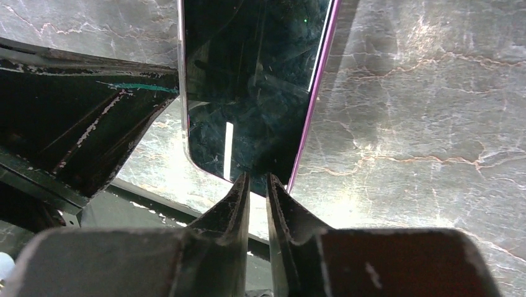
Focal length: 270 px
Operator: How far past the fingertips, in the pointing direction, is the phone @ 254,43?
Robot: 3.0 centimetres
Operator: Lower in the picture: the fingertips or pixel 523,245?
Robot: pixel 523,245
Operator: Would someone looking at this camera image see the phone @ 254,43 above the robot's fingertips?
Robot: yes
